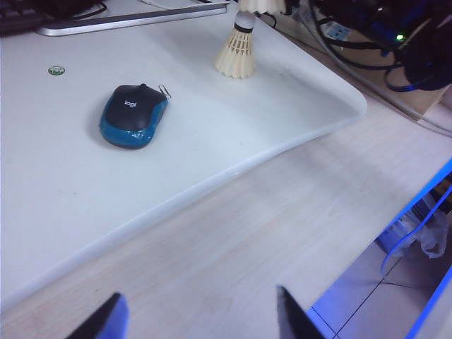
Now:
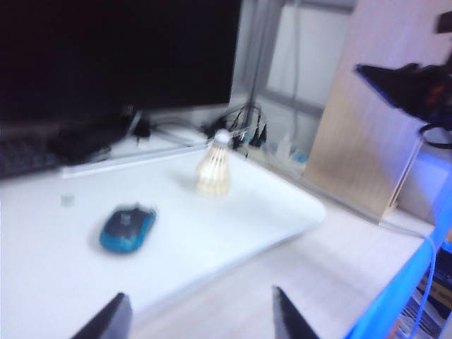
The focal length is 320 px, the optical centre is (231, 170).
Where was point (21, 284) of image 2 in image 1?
[10, 178]
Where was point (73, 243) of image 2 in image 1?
[69, 129]
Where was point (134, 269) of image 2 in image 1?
[145, 166]
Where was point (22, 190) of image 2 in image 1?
[1, 57]
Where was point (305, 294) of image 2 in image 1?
[332, 198]
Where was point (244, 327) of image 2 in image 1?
[266, 230]
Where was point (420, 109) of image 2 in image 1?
out of view
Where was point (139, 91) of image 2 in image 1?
out of view
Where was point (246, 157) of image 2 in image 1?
[273, 27]
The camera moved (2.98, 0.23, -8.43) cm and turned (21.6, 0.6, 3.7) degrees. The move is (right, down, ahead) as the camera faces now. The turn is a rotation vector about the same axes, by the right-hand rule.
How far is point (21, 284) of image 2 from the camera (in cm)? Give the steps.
Same point in image 1: (10, 178)
Lens distortion: small
Without the rotation = (10, 178) rotated by (-21.6, -0.6, -3.7) degrees = (-11, 323)
Parallax in y = 323 - 284 = 39 px
Pixels from centre = 323 - 170 = 153 px
Depth = (focal length * move down - pixels from centre * move ahead) / parallax = (320 * 0.23 - 153 * (-8.43)) / 39 = (73.6 - (-1289.79)) / 39 = 1363.39 / 39 = 35.0 cm
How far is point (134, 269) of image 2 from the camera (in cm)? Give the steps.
Same point in image 1: (145, 166)
Lens distortion: small
Without the rotation = (145, 166) rotated by (-21.6, -0.6, -3.7) degrees = (139, 299)
Parallax in y = 299 - 269 = 30 px
Pixels from centre = 299 - 170 = 129 px
Depth = (focal length * move down - pixels from centre * move ahead) / parallax = (320 * 0.23 - 129 * (-8.43)) / 30 = (73.6 - (-1087.47)) / 30 = 1161.07 / 30 = 38.7 cm
